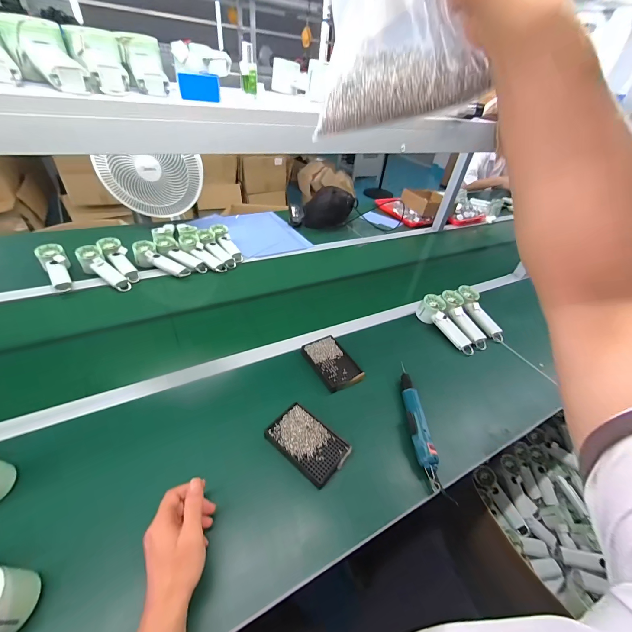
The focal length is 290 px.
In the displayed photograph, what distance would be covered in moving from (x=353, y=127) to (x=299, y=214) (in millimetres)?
1056

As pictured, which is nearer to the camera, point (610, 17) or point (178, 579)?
point (178, 579)

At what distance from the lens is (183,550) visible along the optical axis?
0.344m

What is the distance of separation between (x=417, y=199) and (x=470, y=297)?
805 millimetres

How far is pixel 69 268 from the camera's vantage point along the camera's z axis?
2.910ft

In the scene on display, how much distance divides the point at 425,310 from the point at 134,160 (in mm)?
1092

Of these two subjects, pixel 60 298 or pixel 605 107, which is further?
pixel 60 298

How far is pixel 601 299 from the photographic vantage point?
242 mm

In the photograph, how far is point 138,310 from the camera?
1.012 metres

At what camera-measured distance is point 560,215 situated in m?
0.242

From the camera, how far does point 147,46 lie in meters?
0.451

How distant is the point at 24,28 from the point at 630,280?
2.319 feet

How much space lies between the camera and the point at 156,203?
1102mm

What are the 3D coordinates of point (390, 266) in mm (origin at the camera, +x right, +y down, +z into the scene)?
(356, -236, 1380)

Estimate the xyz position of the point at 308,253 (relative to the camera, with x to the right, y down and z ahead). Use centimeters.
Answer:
(-3.1, -25.9, 119.3)

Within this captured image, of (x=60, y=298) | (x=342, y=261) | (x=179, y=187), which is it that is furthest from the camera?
(x=342, y=261)

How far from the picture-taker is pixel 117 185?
1045 mm

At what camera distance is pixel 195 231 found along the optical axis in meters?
1.051

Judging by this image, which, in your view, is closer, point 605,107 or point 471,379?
point 605,107

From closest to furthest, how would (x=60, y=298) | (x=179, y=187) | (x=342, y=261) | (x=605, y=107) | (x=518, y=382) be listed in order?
(x=605, y=107)
(x=518, y=382)
(x=60, y=298)
(x=179, y=187)
(x=342, y=261)

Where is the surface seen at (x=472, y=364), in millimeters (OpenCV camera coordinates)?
(417, 128, 769)

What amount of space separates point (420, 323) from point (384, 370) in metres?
0.177

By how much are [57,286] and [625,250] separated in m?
1.119
